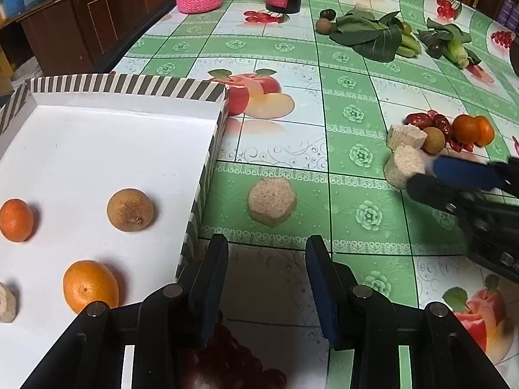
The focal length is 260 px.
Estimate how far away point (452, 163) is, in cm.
15.8
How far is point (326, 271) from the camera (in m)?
0.092
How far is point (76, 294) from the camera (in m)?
0.099
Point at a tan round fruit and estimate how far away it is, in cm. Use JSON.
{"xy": [435, 139], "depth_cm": 19.1}
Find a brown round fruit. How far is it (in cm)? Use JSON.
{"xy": [131, 210], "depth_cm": 13.4}
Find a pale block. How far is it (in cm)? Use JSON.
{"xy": [407, 136], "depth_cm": 18.9}
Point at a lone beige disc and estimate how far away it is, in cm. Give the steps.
Location: (272, 201)
Opposite edges: (249, 214), (292, 188)
Apparent size = sqrt((292 - 249)**2 + (214 - 188)**2) = 50 px
True size ~ 3.1 cm
Depth = focal length * true size / apparent size = 260 * 3.1 / 50 = 16.1 cm
